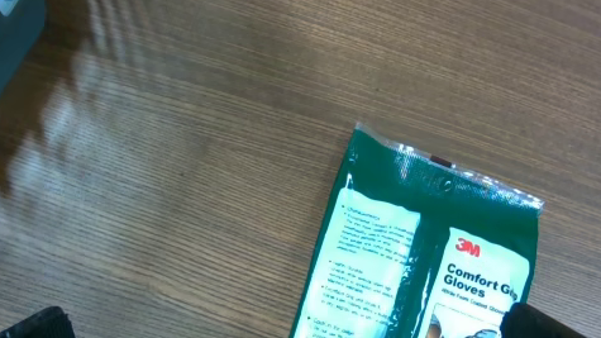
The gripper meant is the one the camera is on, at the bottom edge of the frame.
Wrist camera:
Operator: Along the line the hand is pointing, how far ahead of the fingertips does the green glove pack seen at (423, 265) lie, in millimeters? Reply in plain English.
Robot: The approach-axis offset between the TCP and the green glove pack seen at (423, 265) is 124 millimeters.
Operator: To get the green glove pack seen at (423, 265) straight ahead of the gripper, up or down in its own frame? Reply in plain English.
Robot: For pointing at the green glove pack seen at (423, 265), the required vertical shift in the gripper frame is down.
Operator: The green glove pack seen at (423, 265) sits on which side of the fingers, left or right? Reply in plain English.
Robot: From the hand's current position, the green glove pack seen at (423, 265) is to the right.
